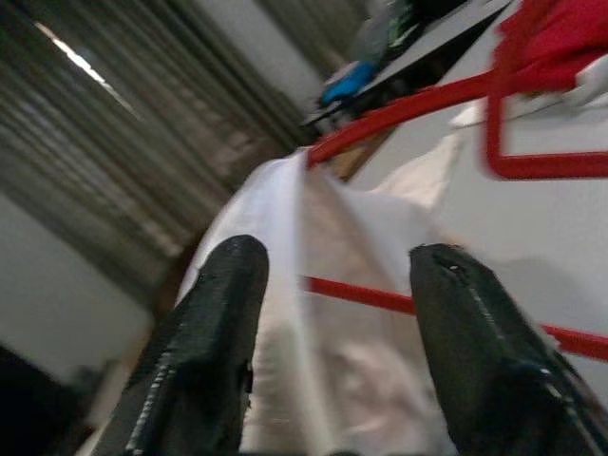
[request] Is pixel (241, 303) in excess of 0.2 m from the lens? Return a boolean.
[reply] False
[request] For pixel (529, 259) and pixel (515, 317), whose distance to the camera is larger?
[reply] pixel (529, 259)
[request] Which is farther out, pixel (579, 292) or pixel (383, 118)?
[reply] pixel (579, 292)
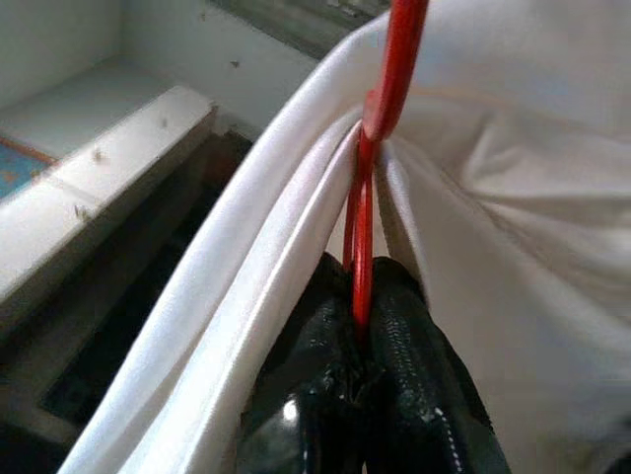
[request] Is pixel (327, 288) in excess of 0.03 m from the lens? Return a boolean.
[reply] True
[request] For pixel (530, 27) and pixel (372, 267), whose distance to the camera is larger?
[reply] pixel (530, 27)
[request] Which is farther out, pixel (549, 150) or pixel (302, 112)?
[reply] pixel (549, 150)
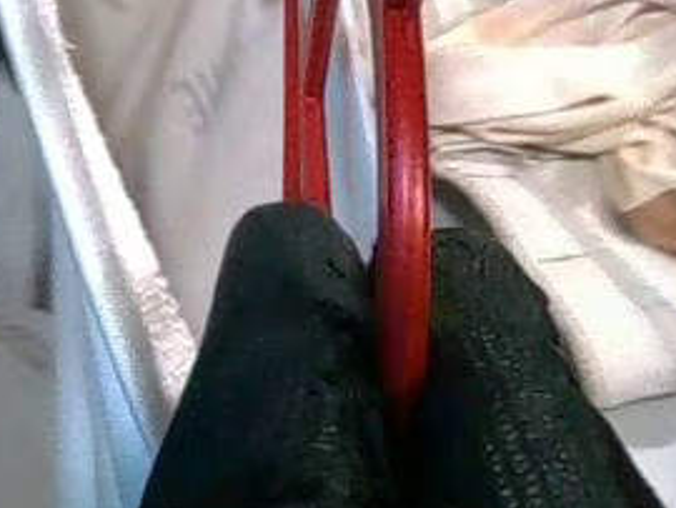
[request] Is pixel (471, 354) in excess of 0.11 m from the lens? Return a boolean.
[reply] False
[request] For pixel (351, 314) and pixel (589, 88), whose distance to the camera is larger?
[reply] pixel (589, 88)
[request] Which is farther out, pixel (559, 201) or pixel (549, 331)?
[reply] pixel (559, 201)
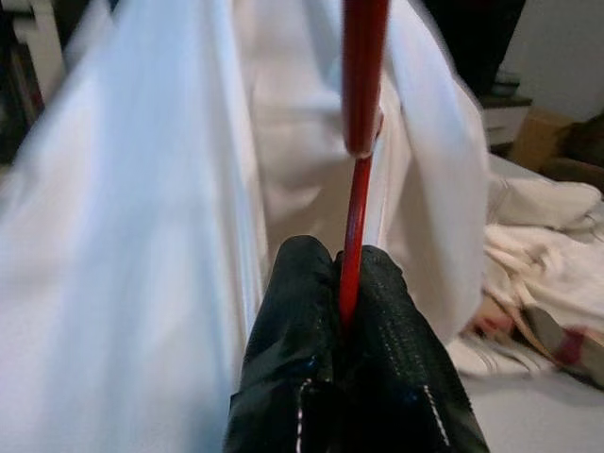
[request] Is pixel (594, 390) in excess of 0.2 m from the lens? Return a boolean.
[reply] True
[request] For pixel (495, 334) and pixel (542, 240), whose distance to the camera is larger?
[reply] pixel (542, 240)
[request] Which is farther out, pixel (360, 320) or pixel (553, 290)?
[reply] pixel (553, 290)
